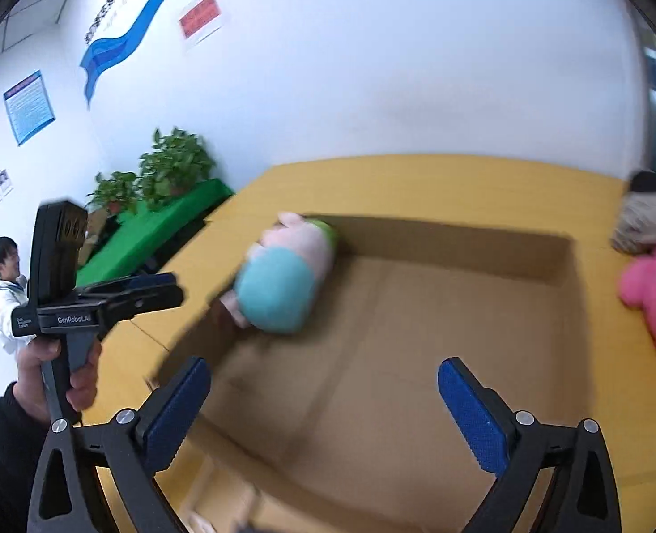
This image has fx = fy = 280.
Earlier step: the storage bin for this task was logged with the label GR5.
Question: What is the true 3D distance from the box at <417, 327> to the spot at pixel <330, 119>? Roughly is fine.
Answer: Around 641 millimeters.

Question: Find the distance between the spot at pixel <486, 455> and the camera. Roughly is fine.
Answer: Around 64 millimeters.

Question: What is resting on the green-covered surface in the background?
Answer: Leafy potted plants

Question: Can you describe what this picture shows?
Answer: A black gripper with blue pads is held over an open cardboard box containing a pink and blue plush toy, with another hand-held gripper at the left and green plants in the background.

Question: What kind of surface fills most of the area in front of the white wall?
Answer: A yellow wooden tabletop

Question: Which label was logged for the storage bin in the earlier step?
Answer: GR5

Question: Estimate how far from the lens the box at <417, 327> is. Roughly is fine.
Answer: Around 317 millimeters.

